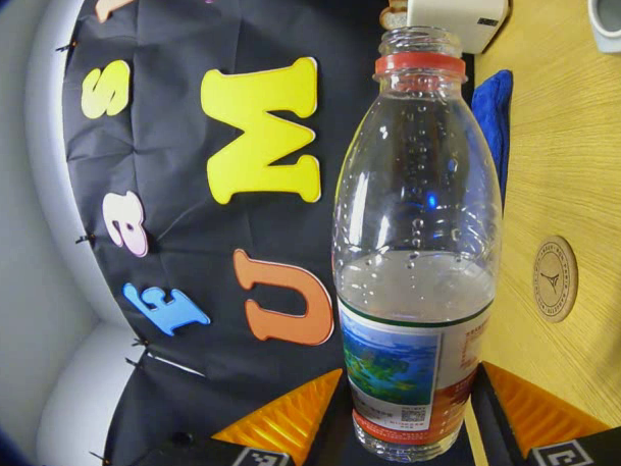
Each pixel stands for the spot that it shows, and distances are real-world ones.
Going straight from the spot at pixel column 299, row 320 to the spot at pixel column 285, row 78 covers 0.647 m.
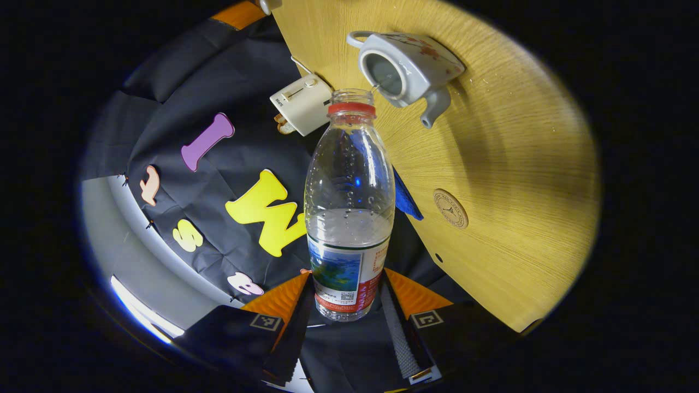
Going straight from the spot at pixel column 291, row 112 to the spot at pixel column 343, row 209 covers 0.368 m.
